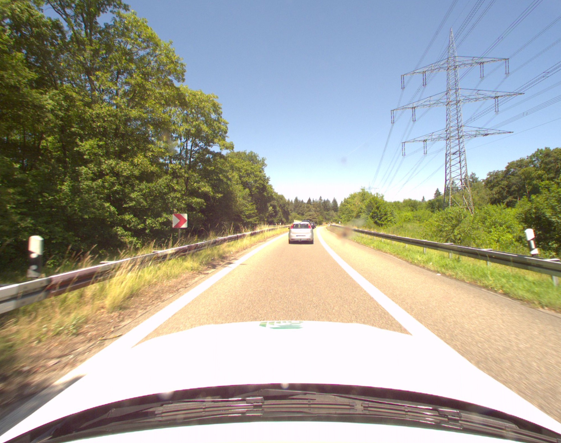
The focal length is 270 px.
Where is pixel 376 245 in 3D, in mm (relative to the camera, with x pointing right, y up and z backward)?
(5256, -1287, -15044)

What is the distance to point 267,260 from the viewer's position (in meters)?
10.5

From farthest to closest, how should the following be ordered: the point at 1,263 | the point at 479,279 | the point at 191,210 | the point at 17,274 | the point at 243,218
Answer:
the point at 243,218 → the point at 191,210 → the point at 1,263 → the point at 17,274 → the point at 479,279

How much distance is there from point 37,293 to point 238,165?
38.2 meters

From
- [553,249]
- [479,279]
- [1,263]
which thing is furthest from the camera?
[553,249]

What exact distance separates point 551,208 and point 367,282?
40.6 ft

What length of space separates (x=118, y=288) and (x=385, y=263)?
8402 mm

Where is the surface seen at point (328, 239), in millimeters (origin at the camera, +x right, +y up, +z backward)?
(4005, -1433, -22879)

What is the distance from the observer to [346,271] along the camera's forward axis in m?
8.17

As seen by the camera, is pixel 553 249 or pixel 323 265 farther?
pixel 553 249

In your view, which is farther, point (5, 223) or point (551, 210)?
point (551, 210)

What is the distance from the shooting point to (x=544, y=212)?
1326 centimetres

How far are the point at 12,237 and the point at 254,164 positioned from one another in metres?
39.2

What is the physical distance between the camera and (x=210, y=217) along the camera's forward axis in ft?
94.1

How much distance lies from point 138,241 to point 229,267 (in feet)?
28.0

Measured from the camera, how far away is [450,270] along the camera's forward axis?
7.77 meters

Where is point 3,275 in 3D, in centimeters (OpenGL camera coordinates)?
(-901, -173, -877)

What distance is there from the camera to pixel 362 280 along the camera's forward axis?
23.0ft

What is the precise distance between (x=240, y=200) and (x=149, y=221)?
1597 centimetres

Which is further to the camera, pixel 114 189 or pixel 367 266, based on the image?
pixel 114 189

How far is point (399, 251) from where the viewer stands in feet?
39.3

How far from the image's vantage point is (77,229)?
12659 mm

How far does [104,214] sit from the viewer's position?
39.7 feet
